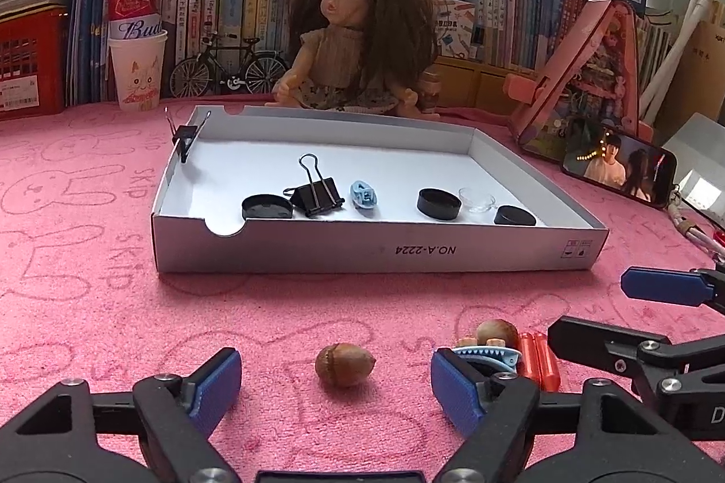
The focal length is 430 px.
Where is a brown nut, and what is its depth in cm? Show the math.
Pixel: (341, 365)
Edge pixels: (315, 365), (373, 365)
Size in pixels = 373 - 315 = 58 px
Actual size: about 2.4 cm
Depth = focal length * actual size / size in pixels = 430 * 2.4 / 58 = 17.8 cm
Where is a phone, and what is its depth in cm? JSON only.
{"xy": [605, 155], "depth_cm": 46.2}
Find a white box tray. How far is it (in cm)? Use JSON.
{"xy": [248, 153], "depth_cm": 37.3}
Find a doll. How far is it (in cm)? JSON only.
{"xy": [360, 18], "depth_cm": 46.9}
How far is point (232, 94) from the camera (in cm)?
55.0
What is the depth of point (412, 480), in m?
0.060
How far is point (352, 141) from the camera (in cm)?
42.6
